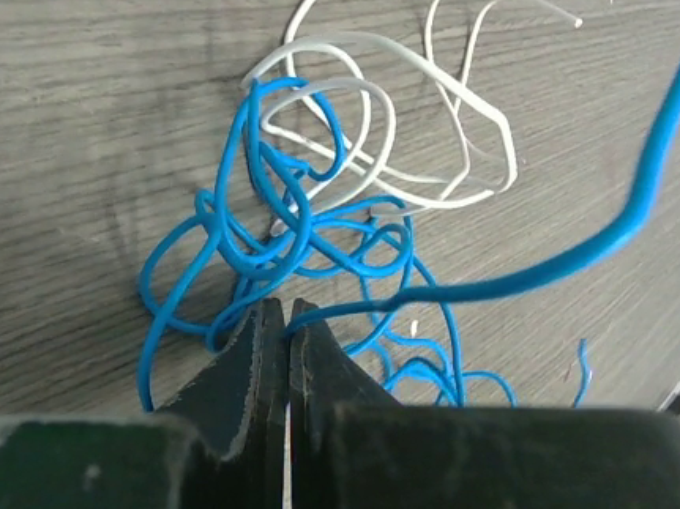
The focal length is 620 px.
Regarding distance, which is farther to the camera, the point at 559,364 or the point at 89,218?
the point at 559,364

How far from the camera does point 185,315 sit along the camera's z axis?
0.444ft

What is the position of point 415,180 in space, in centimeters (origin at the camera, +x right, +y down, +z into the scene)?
(2.3, -2.2, 18.8)

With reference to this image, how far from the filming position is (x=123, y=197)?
119mm

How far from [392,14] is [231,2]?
5.4 cm

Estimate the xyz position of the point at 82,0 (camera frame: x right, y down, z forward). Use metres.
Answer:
(-0.045, -0.045, 0.105)

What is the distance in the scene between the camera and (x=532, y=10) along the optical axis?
0.221m

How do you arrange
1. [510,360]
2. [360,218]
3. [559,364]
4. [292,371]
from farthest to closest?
1. [559,364]
2. [510,360]
3. [360,218]
4. [292,371]

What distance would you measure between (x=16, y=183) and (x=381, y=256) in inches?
4.17

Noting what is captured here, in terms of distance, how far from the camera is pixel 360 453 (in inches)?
1.33

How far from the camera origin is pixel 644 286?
386 mm

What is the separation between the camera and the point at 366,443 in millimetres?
34

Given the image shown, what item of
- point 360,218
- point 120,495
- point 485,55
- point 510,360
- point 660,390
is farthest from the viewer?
point 660,390

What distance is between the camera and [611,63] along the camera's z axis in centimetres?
28.1

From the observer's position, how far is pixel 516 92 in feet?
0.735

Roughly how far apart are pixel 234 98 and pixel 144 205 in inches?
1.23

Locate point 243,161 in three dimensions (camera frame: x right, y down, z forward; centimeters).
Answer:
(-2.2, -2.1, 13.9)

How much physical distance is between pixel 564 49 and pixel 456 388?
0.137 m

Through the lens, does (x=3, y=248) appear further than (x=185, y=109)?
No

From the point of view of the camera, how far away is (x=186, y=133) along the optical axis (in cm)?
12.6

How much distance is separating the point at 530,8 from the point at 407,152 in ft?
0.270

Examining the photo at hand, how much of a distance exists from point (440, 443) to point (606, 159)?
0.974 ft

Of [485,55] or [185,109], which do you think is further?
[485,55]
